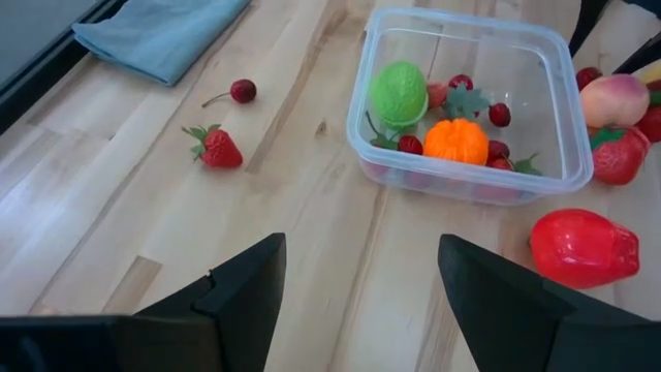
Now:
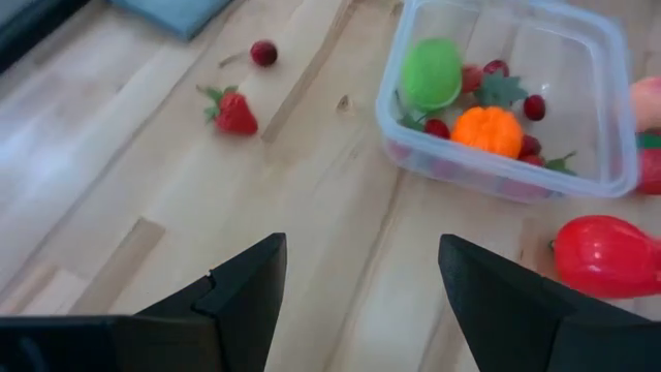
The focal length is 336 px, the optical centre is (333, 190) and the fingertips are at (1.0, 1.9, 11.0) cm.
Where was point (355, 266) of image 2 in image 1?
[345, 279]
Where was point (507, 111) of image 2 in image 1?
[472, 121]
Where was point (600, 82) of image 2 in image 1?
[553, 87]
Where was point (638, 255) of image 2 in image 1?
[605, 243]
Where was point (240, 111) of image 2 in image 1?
[224, 147]
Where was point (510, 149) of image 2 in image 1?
[478, 156]
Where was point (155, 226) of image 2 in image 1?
[152, 263]
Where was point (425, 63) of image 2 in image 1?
[391, 85]
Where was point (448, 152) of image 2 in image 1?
[421, 165]
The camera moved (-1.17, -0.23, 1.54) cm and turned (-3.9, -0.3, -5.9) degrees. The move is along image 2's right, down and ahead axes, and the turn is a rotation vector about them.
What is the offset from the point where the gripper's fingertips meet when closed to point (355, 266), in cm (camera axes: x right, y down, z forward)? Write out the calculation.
Match in image 1: (345, 279)
Lens distortion: small
Corrected for the turn = (345, 279) rotated by (3.9, 0.3, 5.9) degrees = (339, 256)
Disparity in x = 339 − 355 = -16 px
Pixels from centre = 339 − 333 = 6 px
Depth = (focal length × move right − pixels from centre × move ahead) ÷ disparity = (336 × (-1.17) − 6 × 1.54) ÷ (-16) = (-393.12 − 9.24) ÷ (-16) = -402.36 ÷ (-16) = 25.1 cm
Right of the camera = (x − centre x) × depth ÷ focal length = (355 − 333) × 25.1 ÷ 336 = 1.6 cm
Down from the camera = (y − centre y) × depth ÷ focal length = (266 − 190) × 25.1 ÷ 336 = 5.7 cm
From the fingertips = (right, down, depth) − fingertips = (1.6, 5.7, 25.1) − (1.0, 1.9, 11.0) = (0.6, 3.8, 14.1) cm
Would closing now pinch that exact spot? no
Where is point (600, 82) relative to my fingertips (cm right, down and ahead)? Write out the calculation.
Match in image 1: (553, 87)
Lens distortion: small
Corrected for the turn = (553, 87) rotated by (3.9, 0.3, 5.9) degrees = (571, 85)
Disparity in x = 571 − 600 = -29 px
Pixels from centre = 571 − 333 = 238 px
Depth = (focal length × move right − pixels from centre × move ahead) ÷ disparity = (336 × (-1.17) − 238 × 1.54) ÷ (-29) = (-393.12 − 366.52) ÷ (-29) = -759.64 ÷ (-29) = 26.2 cm
Right of the camera ≈ 21.1 cm
Down from the camera ≈ -8.6 cm
From the fingertips = (right, down, depth) − fingertips = (21.1, -8.6, 26.2) − (1.0, 1.9, 11.0) = (20.1, -10.5, 15.2) cm
Would closing now pinch that exact spot? no
